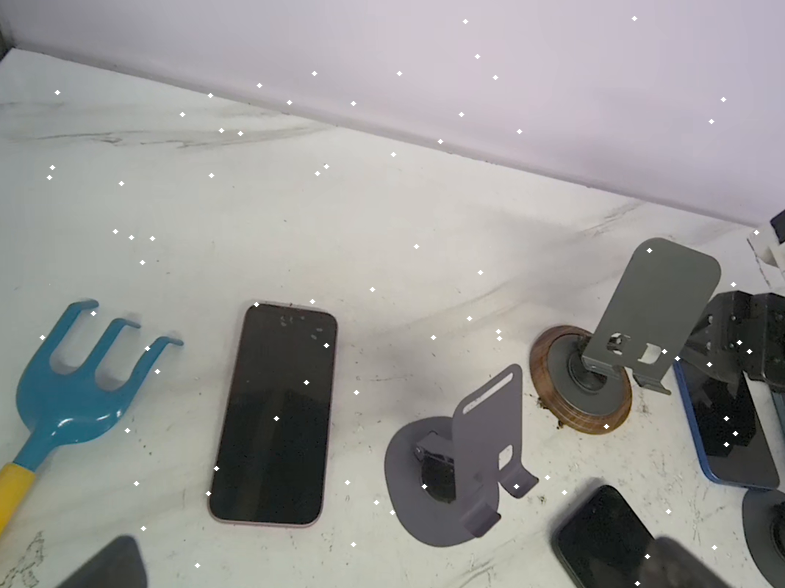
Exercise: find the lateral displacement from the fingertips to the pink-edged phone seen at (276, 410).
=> 3.4 in left
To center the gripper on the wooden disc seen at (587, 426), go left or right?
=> Right
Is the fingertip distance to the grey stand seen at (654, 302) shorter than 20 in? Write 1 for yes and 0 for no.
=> 1
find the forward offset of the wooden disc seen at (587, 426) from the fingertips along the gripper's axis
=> Approx. 9.8 in
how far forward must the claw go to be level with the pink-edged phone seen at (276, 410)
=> Approx. 8.2 in
